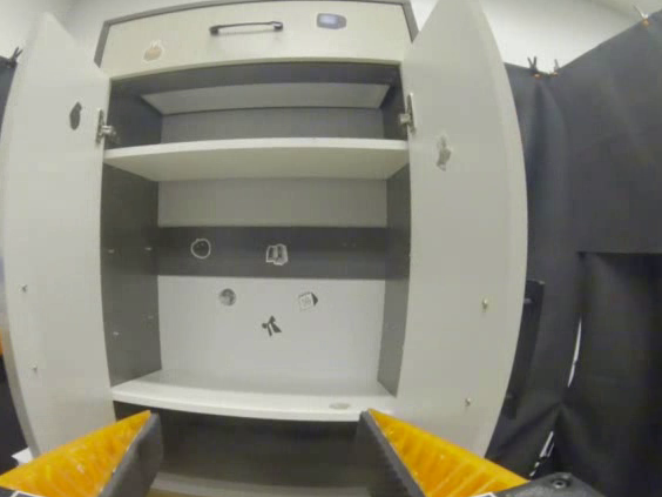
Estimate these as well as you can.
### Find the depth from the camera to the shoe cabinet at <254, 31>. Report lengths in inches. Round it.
The depth is 19 in.

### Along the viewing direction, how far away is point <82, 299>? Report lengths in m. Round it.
Estimated at 0.44 m.

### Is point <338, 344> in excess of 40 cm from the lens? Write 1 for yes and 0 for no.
1

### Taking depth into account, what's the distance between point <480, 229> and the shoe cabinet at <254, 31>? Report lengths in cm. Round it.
~47 cm

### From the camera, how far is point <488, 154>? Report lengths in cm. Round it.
29 cm, roughly.

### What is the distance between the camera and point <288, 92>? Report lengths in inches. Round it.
Point <288, 92> sits about 26 in away.

